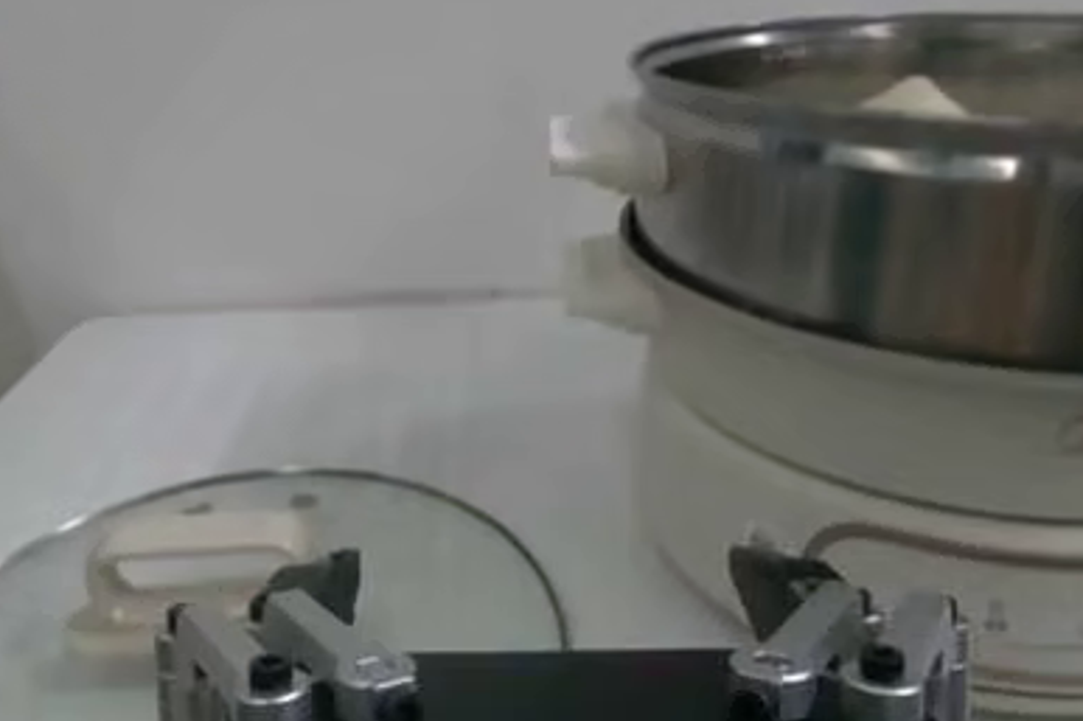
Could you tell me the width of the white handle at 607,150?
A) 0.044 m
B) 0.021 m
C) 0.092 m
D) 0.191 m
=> A
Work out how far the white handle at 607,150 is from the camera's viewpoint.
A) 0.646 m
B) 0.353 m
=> B
